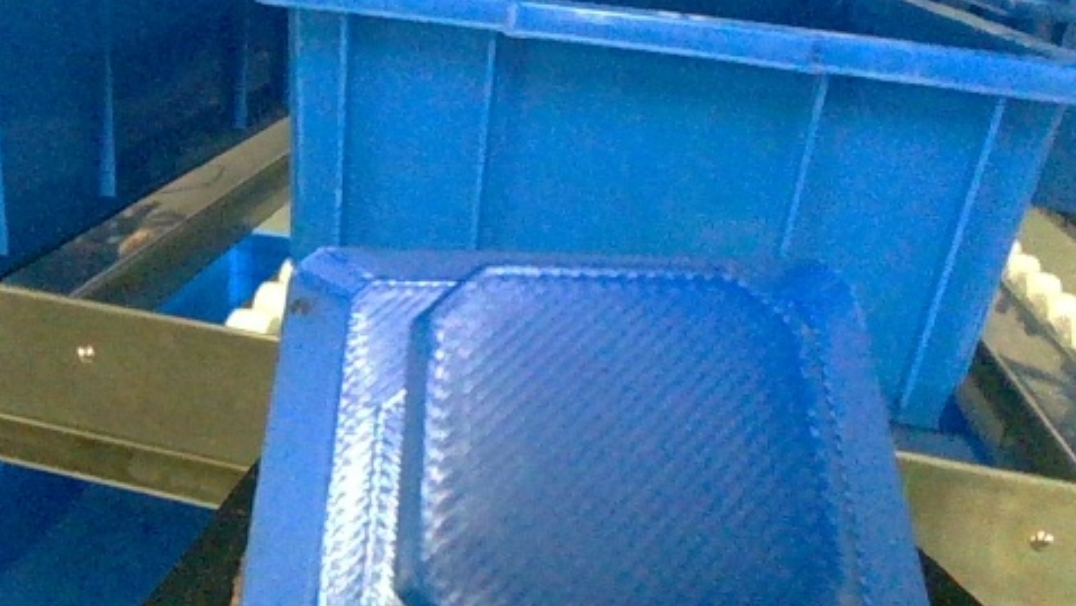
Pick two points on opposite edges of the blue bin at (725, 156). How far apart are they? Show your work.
Actual span ≈ 31.6 cm
Edge pixels: (294, 38), (1014, 236)
Span in pixels = √((1014 - 294)² + (236 - 38)²) = 747 px
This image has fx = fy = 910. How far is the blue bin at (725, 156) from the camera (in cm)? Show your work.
Depth = focal length · actual span / span in pixels = 910 · 31.6 / 747 = 38.5 cm
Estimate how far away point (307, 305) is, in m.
0.072
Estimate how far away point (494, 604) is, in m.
0.061
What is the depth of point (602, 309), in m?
0.068
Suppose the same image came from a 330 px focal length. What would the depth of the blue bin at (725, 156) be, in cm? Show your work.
Depth = focal length · actual span / span in pixels = 330 · 31.6 / 747 = 14.0 cm
